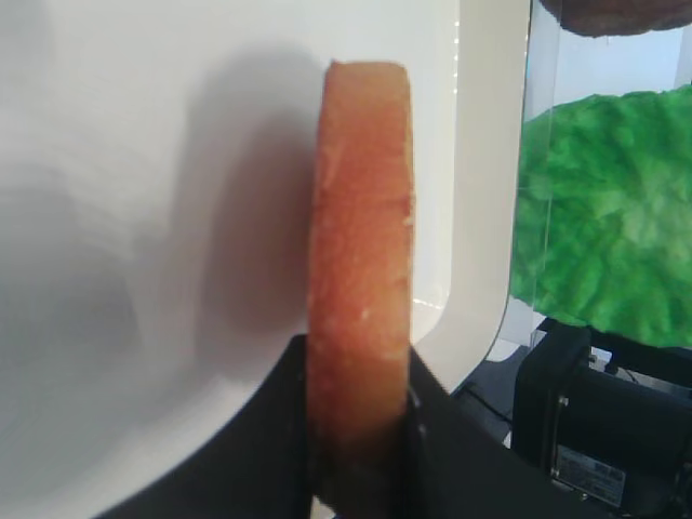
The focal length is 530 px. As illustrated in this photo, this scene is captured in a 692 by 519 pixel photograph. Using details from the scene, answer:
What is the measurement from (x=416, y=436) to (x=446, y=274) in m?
0.164

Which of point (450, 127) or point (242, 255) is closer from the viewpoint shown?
point (242, 255)

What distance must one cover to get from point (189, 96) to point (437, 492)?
9.6 cm

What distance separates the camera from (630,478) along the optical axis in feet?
1.265

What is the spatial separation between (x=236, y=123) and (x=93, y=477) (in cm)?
8.9

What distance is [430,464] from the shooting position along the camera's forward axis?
0.070 metres

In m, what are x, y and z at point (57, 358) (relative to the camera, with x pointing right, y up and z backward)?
(-0.060, -0.025, -0.110)

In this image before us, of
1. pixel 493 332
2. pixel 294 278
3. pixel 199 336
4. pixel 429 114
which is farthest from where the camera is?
pixel 493 332

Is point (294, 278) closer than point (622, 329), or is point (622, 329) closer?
point (294, 278)

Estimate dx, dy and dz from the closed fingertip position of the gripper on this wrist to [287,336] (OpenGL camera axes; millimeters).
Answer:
(-19, -3, -41)

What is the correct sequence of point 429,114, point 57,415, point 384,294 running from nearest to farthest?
point 384,294 → point 57,415 → point 429,114

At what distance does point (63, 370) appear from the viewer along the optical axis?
11.2cm

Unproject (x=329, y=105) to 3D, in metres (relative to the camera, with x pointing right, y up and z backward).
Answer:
(-0.003, 0.022, -0.090)

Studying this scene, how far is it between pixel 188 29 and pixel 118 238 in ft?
0.156

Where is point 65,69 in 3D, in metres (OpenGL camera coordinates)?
(-0.052, 0.031, -0.099)

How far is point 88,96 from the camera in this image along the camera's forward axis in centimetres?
10.3

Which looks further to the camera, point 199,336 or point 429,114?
point 429,114

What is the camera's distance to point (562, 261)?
0.260 metres

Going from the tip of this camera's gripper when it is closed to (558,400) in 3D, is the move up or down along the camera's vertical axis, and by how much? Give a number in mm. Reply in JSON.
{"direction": "down", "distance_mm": 94}

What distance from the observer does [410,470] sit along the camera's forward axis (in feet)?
0.258

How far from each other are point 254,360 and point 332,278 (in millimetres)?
83

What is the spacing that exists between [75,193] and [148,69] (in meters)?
0.030

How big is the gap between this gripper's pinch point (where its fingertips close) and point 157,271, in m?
0.049

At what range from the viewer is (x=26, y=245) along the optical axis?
0.330 ft

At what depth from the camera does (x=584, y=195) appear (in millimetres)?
243

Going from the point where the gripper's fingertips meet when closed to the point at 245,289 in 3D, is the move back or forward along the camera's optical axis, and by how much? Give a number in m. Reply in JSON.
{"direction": "forward", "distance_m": 0.024}

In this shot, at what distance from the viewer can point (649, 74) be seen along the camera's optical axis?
17.78 inches
